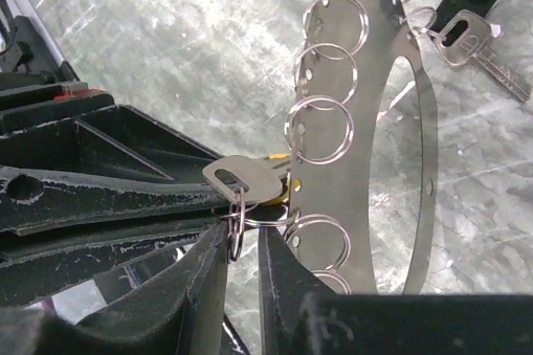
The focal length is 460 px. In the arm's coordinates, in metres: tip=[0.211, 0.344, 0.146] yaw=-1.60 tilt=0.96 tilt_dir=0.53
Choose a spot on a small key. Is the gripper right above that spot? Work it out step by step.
Small key: pixel (236, 177)
Going straight down, the gripper lands at: (396, 192)
Offset right in the image ≈ -0.009 m
Offset up in the image ≈ 0.019 m
Image right, in the arm's axes = (cos(yaw), sin(yaw)) = (cos(-1.60), sin(-1.60)) = (-0.029, -1.000)
Image up, in the arm's axes = (-sin(yaw), cos(yaw)) = (1.000, -0.029)
Move = offset right × image right + offset up × image up = -0.009 × (-0.029, -1.000) + 0.019 × (1.000, -0.029) = (0.019, 0.008) m
New position = tip + move = (0.211, 0.344) + (0.019, 0.008) = (0.230, 0.352) m
Distance to move = √(0.019² + 0.008²) = 0.021 m
Lined up (within 0.02 m)? 0.021 ≥ 0.02, so no
